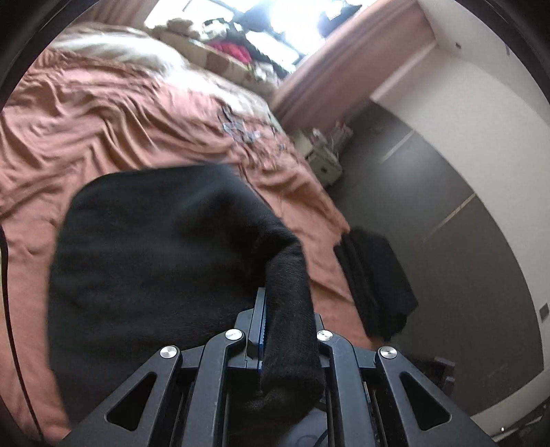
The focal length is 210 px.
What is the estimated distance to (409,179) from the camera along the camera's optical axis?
4.174 ft

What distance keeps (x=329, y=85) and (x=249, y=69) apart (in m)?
0.636

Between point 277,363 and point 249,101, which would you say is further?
point 249,101

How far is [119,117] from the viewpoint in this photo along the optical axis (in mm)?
326

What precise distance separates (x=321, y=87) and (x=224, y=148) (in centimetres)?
132.3

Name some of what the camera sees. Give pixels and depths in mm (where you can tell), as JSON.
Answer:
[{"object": "nightstand", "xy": [319, 155], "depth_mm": 1468}, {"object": "cluttered windowsill", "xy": [234, 48]}, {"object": "brown bedspread", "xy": [103, 131]}]

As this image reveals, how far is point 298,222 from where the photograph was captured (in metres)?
0.555

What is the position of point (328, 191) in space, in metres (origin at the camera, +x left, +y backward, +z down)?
(-0.446, -1.787, -0.409)

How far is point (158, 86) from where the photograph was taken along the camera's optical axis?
1.688 feet

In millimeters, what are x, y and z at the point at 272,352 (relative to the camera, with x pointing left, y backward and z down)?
(2, -66, 39)

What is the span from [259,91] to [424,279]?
1772 millimetres

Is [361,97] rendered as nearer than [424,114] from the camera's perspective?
No

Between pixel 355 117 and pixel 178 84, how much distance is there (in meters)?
1.604

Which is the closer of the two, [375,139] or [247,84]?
[247,84]

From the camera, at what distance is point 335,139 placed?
1.605 metres

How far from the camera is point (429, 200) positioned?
3.794 ft

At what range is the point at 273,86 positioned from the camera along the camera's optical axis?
133.3cm

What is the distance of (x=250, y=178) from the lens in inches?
20.94
